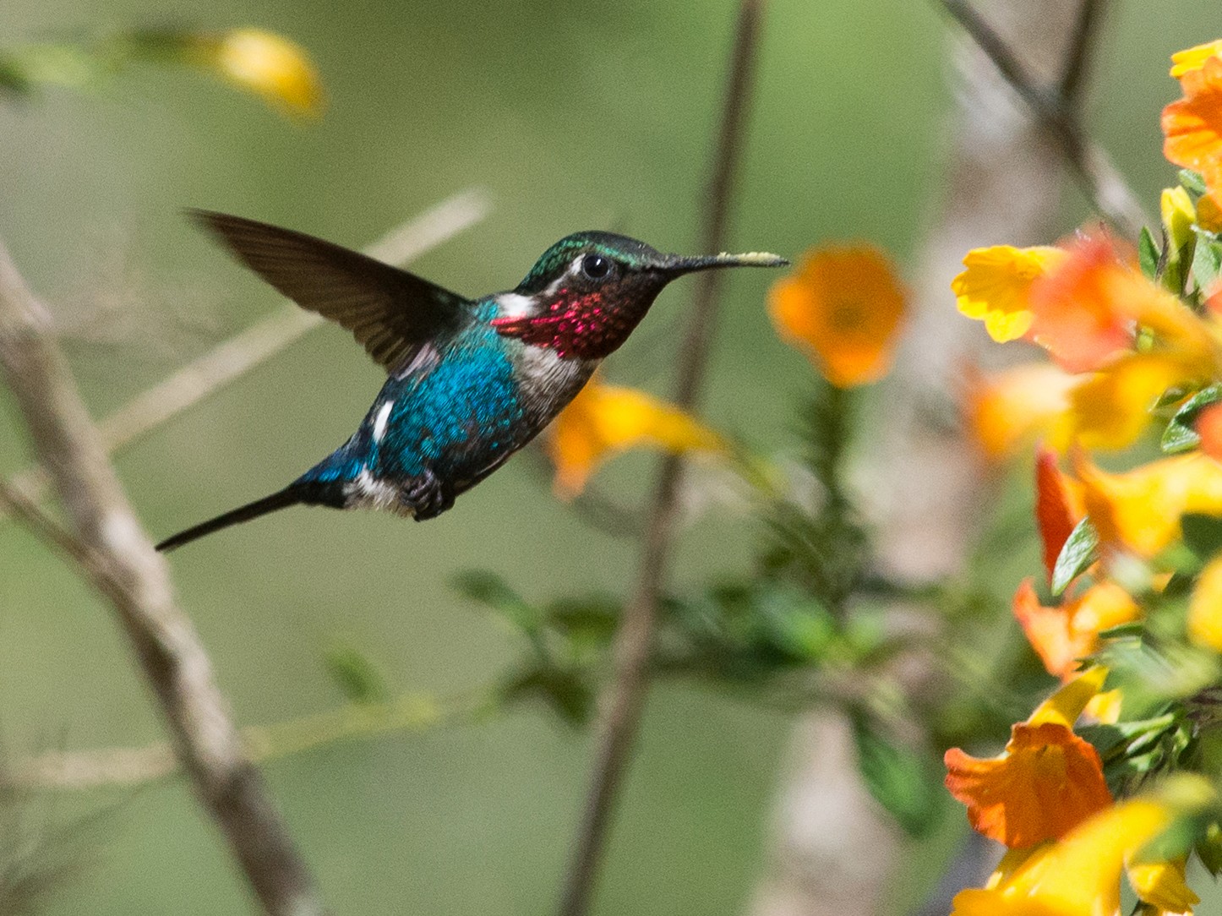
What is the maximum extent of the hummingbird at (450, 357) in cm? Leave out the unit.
7.8
